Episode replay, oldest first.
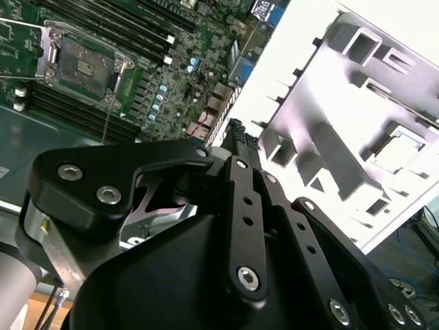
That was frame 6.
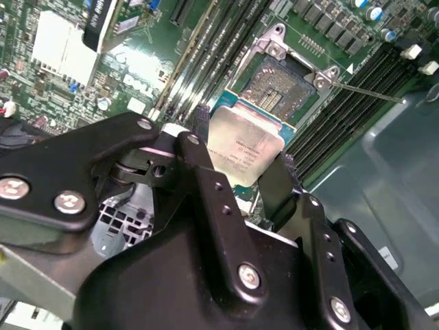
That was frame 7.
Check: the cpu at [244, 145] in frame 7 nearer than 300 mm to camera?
yes

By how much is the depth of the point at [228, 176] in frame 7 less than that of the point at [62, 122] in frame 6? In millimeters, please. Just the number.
197

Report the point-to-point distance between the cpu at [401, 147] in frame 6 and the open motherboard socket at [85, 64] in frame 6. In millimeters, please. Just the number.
415

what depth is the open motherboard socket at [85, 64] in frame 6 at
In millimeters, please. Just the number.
315

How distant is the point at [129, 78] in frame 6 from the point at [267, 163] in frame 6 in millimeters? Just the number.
222

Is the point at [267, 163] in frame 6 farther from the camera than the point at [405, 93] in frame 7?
yes

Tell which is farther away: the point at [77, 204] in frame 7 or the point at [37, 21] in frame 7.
point at [37, 21] in frame 7

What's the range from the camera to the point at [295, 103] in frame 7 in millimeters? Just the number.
230

